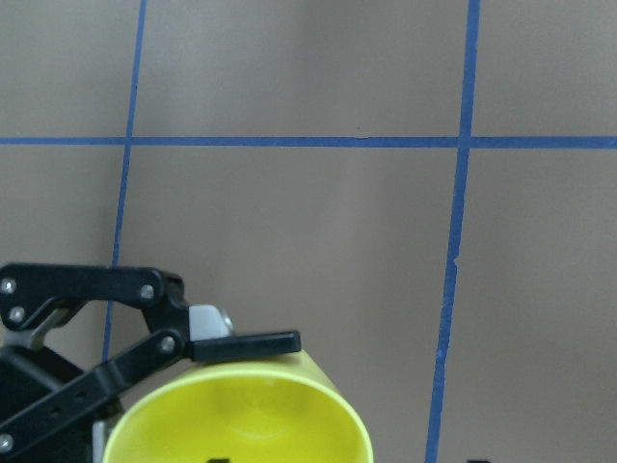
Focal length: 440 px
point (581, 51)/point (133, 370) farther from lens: point (581, 51)
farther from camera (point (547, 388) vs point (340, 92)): point (340, 92)
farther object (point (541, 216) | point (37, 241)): point (37, 241)
